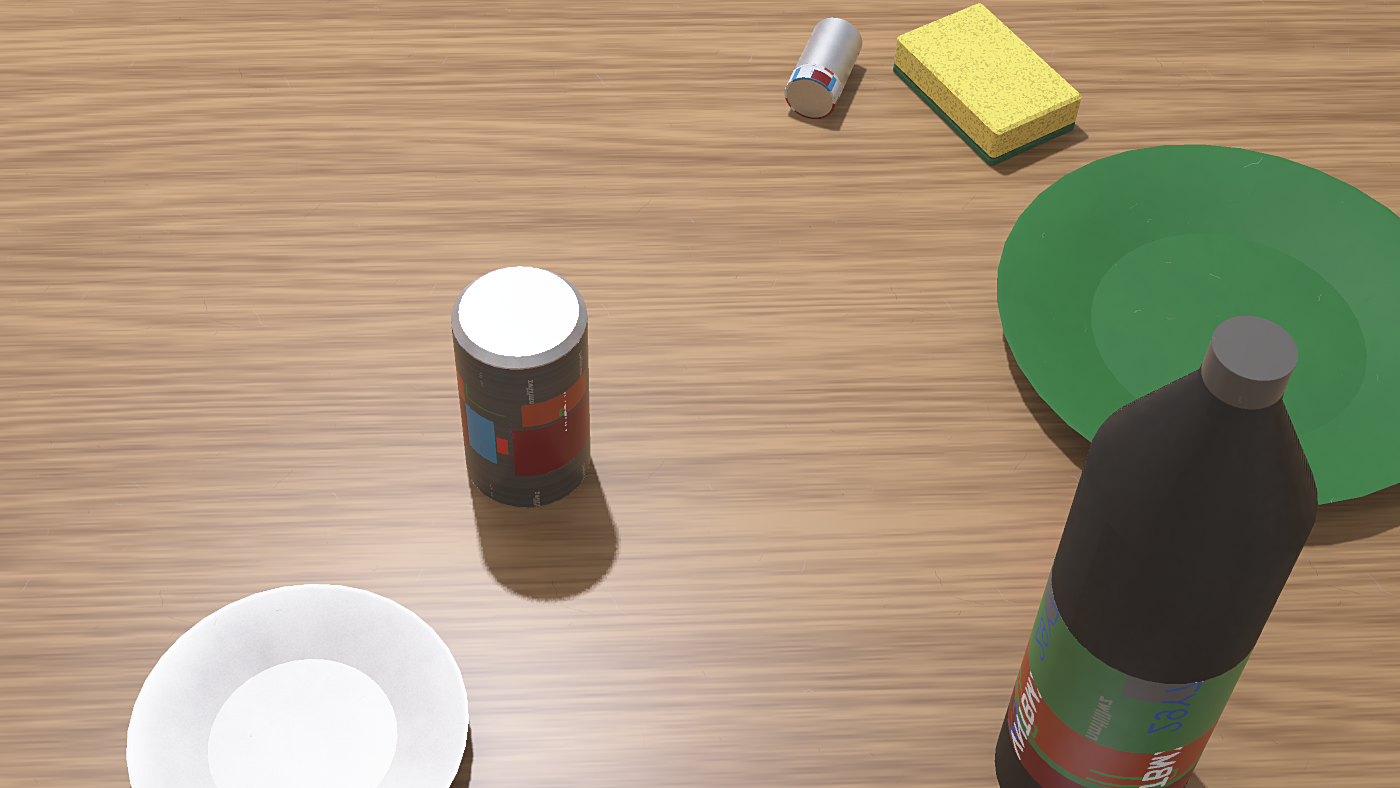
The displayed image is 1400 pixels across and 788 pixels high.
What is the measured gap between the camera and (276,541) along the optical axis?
0.974 metres

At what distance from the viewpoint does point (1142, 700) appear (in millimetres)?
771

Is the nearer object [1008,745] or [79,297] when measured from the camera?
[1008,745]

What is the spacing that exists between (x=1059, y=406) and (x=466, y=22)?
47.8 centimetres

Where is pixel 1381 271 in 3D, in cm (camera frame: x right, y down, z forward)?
(39.7, -7.1, 110.3)

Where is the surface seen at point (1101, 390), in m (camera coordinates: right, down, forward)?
(0.221, -0.002, 1.044)

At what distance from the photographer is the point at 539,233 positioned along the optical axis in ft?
3.667

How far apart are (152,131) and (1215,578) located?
737 millimetres

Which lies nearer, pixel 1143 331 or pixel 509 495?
pixel 509 495

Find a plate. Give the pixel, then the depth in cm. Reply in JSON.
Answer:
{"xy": [1201, 258], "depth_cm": 111.6}

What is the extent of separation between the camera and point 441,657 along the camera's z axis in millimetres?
914

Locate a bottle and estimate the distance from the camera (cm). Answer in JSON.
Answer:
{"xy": [1164, 574], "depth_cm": 70.5}

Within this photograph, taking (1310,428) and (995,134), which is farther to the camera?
(995,134)

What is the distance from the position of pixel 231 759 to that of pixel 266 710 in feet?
0.096

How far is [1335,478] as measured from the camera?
1.000 meters

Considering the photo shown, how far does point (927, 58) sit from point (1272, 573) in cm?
55.5

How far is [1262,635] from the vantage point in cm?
95.7

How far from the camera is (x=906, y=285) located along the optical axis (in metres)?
1.101

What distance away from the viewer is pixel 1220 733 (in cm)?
92.1
